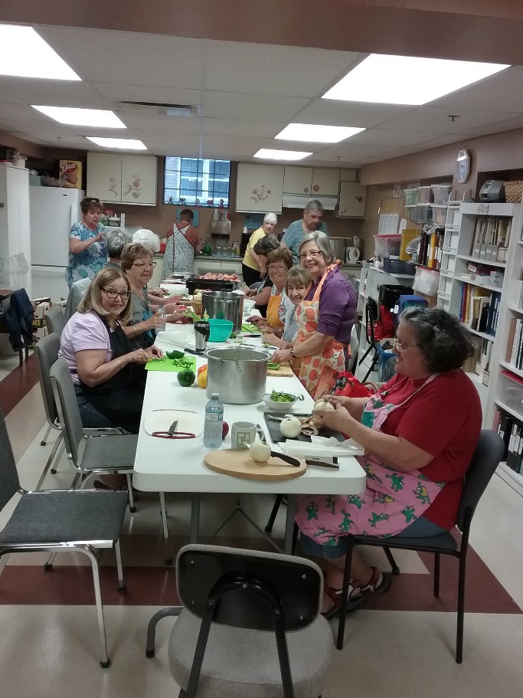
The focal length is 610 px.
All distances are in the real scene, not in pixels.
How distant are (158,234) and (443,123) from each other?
231 inches

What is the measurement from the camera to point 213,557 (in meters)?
1.49

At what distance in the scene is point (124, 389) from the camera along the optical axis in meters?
3.19

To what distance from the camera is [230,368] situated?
2.53 m

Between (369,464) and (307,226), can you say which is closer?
(369,464)

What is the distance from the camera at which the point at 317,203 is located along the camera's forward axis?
6.34 metres

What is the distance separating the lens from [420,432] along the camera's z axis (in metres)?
2.11

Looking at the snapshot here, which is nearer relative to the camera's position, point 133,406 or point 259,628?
point 259,628

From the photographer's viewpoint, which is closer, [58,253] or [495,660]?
[495,660]

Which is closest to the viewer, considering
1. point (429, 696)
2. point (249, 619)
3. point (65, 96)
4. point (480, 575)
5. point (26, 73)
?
point (249, 619)

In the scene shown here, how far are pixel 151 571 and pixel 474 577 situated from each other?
1.51 meters

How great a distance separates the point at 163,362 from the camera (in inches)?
128

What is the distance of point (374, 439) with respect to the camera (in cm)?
215

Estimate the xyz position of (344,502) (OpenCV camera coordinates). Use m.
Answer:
(0.31, 0.58, 2.30)

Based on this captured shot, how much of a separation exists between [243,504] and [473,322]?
2450 mm

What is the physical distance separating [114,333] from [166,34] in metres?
1.51

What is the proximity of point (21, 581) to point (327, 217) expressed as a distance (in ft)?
26.2

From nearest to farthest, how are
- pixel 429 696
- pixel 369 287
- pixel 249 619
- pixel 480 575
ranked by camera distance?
pixel 249 619 → pixel 429 696 → pixel 480 575 → pixel 369 287

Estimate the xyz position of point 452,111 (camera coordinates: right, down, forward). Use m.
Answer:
(1.24, -1.54, 3.98)

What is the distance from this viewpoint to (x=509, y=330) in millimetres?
4213

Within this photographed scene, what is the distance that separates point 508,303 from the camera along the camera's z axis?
13.7ft

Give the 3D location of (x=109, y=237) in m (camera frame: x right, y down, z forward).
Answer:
(-1.11, -0.81, 4.45)

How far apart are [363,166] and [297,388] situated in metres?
6.64
